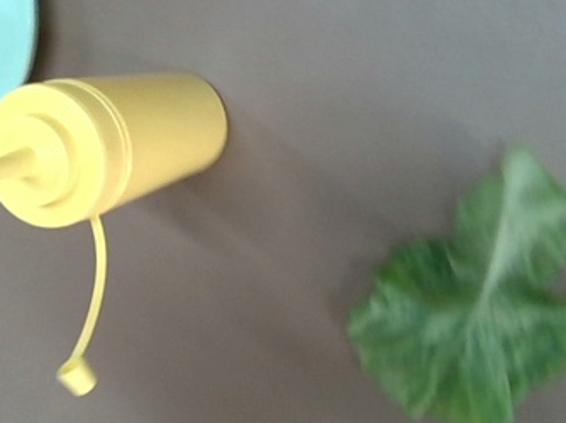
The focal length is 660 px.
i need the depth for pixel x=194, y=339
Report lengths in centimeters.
45.4 cm
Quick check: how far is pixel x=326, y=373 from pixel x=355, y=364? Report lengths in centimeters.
2.0 cm
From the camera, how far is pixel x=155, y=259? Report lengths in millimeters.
449 mm
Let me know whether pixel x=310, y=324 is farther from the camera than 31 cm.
yes
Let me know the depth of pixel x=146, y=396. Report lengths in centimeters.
47.4 cm
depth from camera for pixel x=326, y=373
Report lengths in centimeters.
43.4 cm
